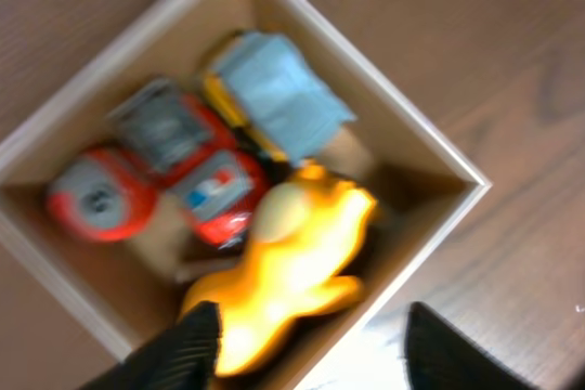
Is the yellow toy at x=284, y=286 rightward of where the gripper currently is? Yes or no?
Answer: No
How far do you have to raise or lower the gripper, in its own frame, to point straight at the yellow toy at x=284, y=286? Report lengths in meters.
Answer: Down by 0.058 meters
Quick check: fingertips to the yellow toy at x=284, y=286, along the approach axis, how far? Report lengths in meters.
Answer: 0.081 meters
